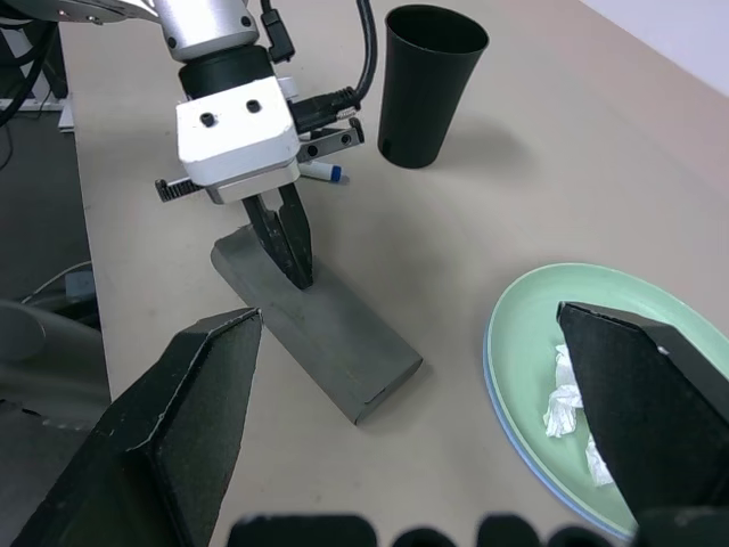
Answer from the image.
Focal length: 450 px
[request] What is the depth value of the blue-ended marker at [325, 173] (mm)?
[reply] about 382 mm
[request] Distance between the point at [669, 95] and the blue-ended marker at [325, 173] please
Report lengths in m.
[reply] about 0.490 m
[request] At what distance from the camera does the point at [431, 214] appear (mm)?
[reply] about 379 mm
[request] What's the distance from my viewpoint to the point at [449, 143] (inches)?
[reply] about 17.4 in
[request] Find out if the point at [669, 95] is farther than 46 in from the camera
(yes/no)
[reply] no
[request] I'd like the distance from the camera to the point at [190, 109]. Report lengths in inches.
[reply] about 7.5 in
